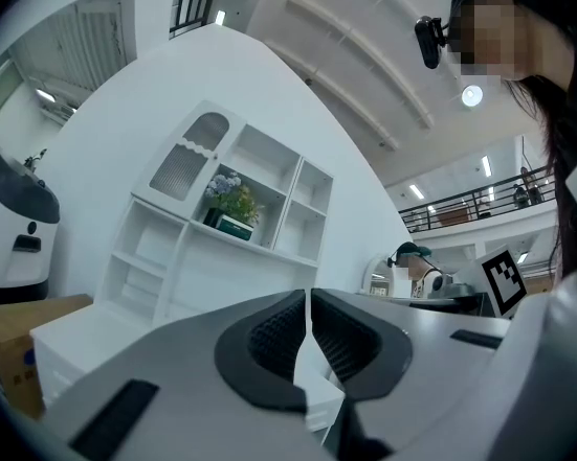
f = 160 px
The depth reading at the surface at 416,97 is 3.10 metres.
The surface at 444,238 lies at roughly 2.79 metres from the camera.
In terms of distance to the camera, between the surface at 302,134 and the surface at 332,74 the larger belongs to the surface at 332,74.
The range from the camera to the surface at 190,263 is 0.82 metres.
